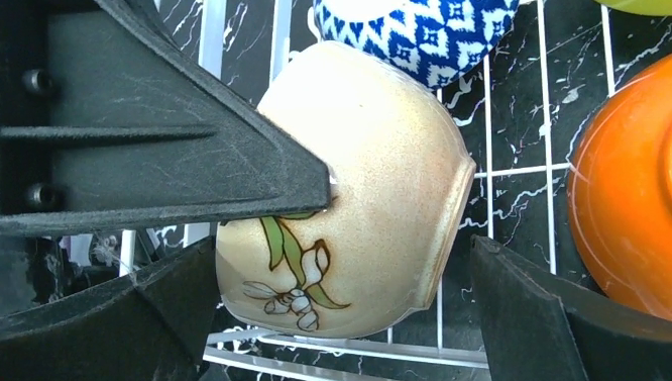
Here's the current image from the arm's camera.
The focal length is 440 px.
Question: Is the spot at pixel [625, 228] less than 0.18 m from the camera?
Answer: yes

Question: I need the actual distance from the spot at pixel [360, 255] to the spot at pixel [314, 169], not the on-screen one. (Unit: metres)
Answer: 0.028 m

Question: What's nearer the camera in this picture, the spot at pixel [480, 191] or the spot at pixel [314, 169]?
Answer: the spot at pixel [314, 169]

